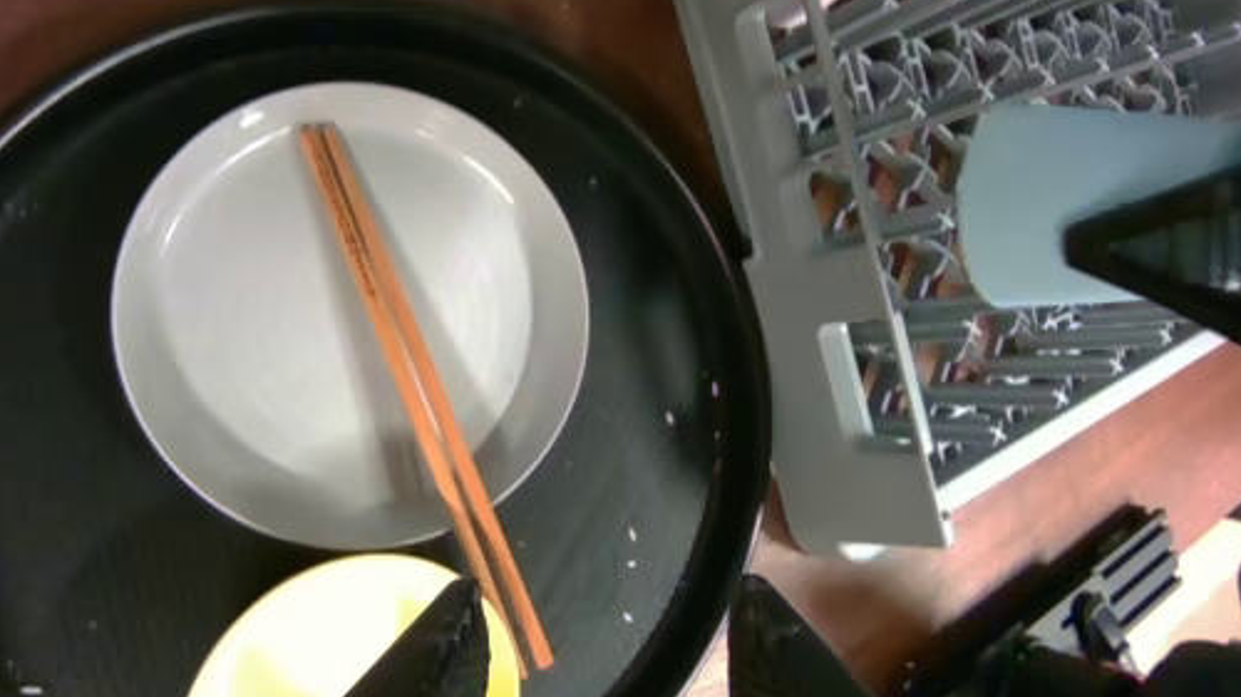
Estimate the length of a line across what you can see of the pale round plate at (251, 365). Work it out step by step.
True size ~ 18.6 cm
Edge pixels: (112, 316), (586, 316)
Size in pixels = 586 - 112 = 474 px
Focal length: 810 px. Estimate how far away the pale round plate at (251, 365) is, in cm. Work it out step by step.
Distance from the camera = focal length * true size / size in pixels = 810 * 18.6 / 474 = 31.8 cm
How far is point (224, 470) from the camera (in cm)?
30.6
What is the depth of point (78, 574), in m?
0.290
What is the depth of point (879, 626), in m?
0.471
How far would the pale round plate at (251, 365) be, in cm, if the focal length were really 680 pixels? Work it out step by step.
Distance from the camera = focal length * true size / size in pixels = 680 * 18.6 / 474 = 26.7 cm
